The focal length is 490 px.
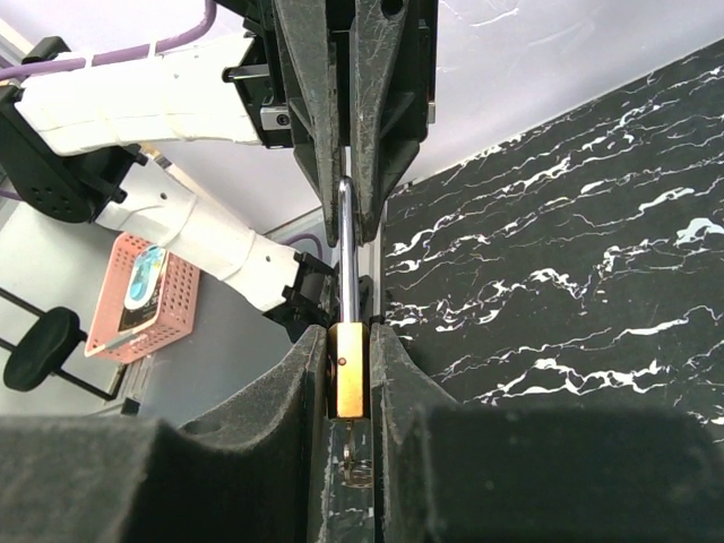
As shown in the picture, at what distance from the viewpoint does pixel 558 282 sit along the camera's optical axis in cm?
51.8

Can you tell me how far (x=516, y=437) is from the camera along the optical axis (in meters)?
0.03

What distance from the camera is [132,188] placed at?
45.5 cm

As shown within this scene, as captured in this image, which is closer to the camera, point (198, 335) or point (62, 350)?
point (198, 335)

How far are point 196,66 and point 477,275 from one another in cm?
38.7

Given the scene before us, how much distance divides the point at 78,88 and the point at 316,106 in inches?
10.83

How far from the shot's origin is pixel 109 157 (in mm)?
437

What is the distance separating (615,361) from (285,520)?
44.5cm

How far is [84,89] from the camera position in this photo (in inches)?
13.94

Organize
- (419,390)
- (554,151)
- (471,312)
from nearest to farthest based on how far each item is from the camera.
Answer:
(419,390) < (471,312) < (554,151)

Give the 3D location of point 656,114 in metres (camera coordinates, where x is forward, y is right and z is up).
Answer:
(0.566, 0.348, 0.185)

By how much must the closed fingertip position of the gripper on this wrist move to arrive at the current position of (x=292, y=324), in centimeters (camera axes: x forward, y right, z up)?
(40.8, -7.4, -4.0)

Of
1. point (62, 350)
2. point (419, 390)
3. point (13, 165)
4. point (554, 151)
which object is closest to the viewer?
point (419, 390)

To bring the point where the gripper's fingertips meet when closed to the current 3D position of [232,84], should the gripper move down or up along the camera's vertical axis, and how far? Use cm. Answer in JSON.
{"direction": "up", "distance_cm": 13.6}

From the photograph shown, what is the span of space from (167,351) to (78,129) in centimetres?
61.5

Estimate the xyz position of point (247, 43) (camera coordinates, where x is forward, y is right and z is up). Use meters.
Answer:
(0.319, -0.074, 0.147)

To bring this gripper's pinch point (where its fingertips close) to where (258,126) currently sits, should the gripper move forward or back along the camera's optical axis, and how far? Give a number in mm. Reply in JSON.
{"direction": "forward", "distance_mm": 177}

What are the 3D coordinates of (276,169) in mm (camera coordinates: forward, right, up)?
(826, -142, 171)

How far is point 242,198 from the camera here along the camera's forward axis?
878 mm

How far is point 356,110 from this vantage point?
16.7 centimetres

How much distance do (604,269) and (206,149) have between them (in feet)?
2.02

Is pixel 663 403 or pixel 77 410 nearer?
pixel 663 403

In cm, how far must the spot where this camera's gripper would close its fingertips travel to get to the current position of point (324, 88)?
8.3

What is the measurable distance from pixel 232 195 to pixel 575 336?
0.62 m

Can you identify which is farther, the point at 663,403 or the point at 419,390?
the point at 663,403

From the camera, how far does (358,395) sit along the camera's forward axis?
130 millimetres

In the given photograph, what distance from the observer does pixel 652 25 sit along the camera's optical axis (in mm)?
612
